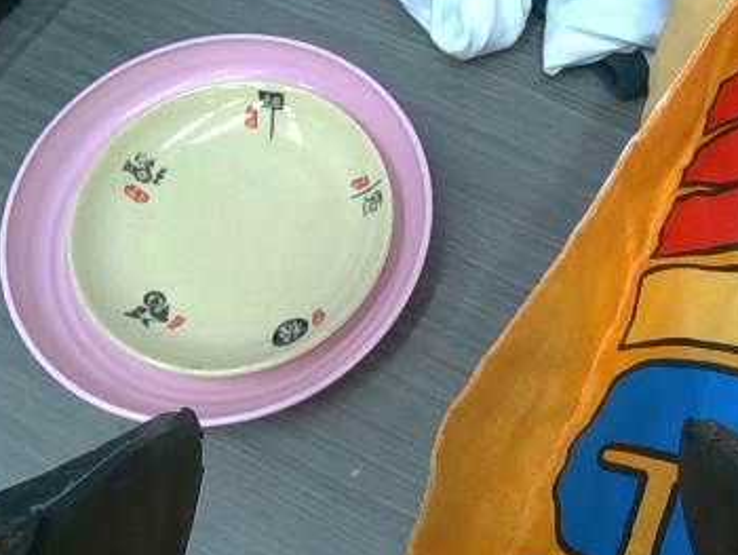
Question: how far pixel x=11, y=239 from pixel x=268, y=256
In cm, please.
Answer: 11.7 centimeters.

Question: how far pixel x=154, y=161 from pixel x=104, y=541
In cm, please.
Answer: 33.1 centimeters.

Question: how far pixel x=192, y=338 from pixel x=76, y=216
In cm, please.
Answer: 8.3 centimeters.

Question: Judge whether pixel x=192, y=338 lies more than 93 centimeters away from the camera.
Answer: Nope.

Question: How far back from the lens is pixel x=104, y=541 in cm?
Answer: 10.9 centimeters.

Question: Tell me the distance from the viewpoint to pixel x=154, y=161. In cm, please.
Answer: 42.0 centimeters.

Question: I want to know how far pixel x=11, y=239 is from the camera. In cm, please.
Answer: 39.6 centimeters.

Question: I'd like the distance from the camera to pixel x=313, y=323. In cm, please.
Answer: 37.1 centimeters.

